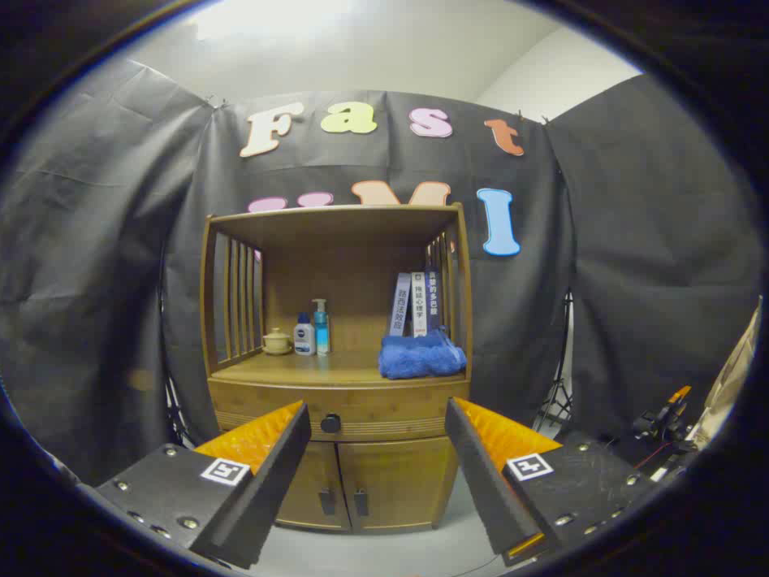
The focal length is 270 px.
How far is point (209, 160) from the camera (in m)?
0.841
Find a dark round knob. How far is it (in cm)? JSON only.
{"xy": [331, 421], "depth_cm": 49.7}
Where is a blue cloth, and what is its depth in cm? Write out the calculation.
Position in the image: (415, 356)
Edges: (379, 357), (462, 351)
Size in pixels = sqrt((462 - 379)^2 + (357 - 351)^2) = 83 px
Real size: about 18.0 cm
Distance from the camera = focal length * real size / size in pixels = 270 * 18.0 / 83 = 58.6 cm
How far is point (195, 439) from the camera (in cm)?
88.2
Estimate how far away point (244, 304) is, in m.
0.751
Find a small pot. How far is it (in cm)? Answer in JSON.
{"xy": [278, 342], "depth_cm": 79.3}
